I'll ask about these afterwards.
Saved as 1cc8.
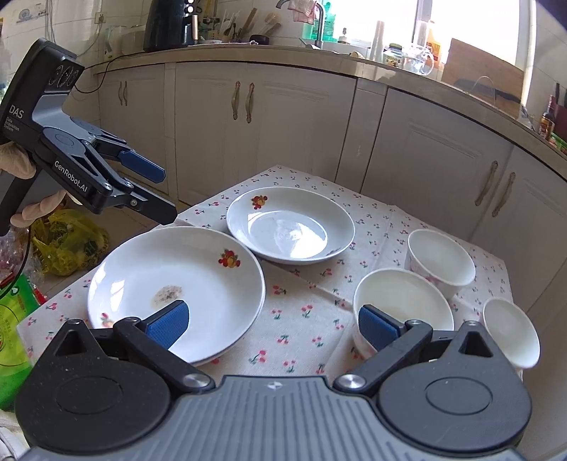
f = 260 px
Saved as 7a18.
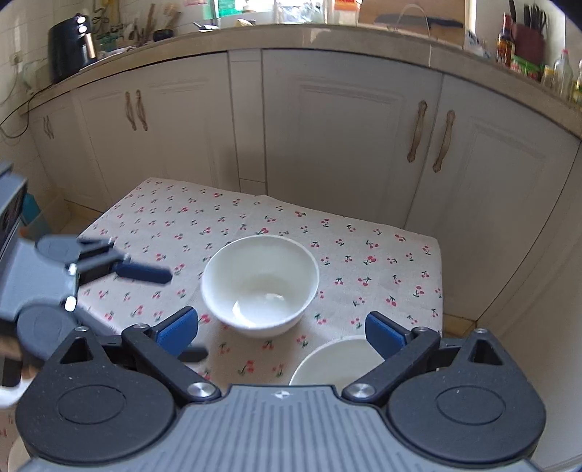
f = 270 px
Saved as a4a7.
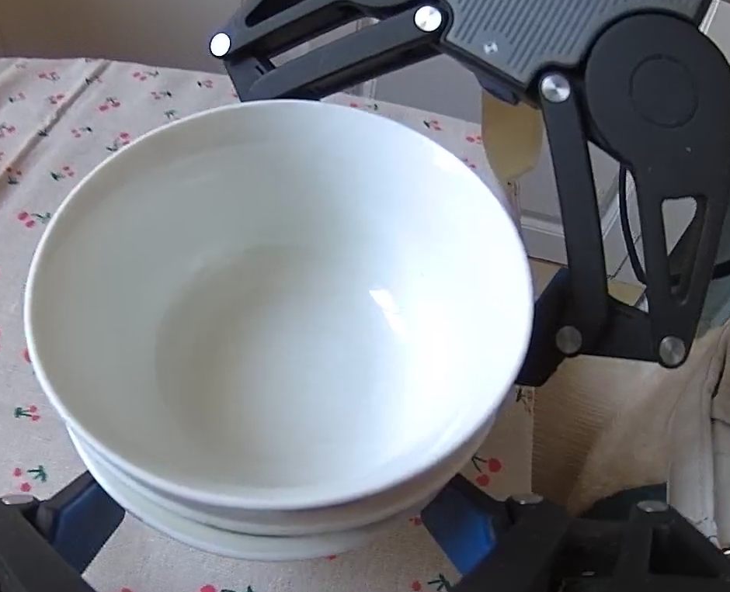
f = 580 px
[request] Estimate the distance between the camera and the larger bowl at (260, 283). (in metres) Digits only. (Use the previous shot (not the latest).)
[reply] 0.299
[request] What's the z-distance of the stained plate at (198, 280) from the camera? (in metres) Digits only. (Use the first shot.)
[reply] 0.289
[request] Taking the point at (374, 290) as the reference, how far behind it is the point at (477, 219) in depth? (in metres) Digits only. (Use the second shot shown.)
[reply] 0.227
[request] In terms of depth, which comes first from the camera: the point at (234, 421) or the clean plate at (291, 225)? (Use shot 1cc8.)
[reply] point at (234, 421)
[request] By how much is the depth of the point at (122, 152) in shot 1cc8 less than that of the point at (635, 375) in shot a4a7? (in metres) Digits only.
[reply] 0.114
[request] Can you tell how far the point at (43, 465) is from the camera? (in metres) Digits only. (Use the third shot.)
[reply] 0.186
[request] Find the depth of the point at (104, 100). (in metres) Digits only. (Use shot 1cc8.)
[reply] 1.192
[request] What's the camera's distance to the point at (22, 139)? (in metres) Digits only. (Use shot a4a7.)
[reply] 0.301
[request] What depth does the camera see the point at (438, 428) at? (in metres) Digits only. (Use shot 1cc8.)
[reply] 0.035
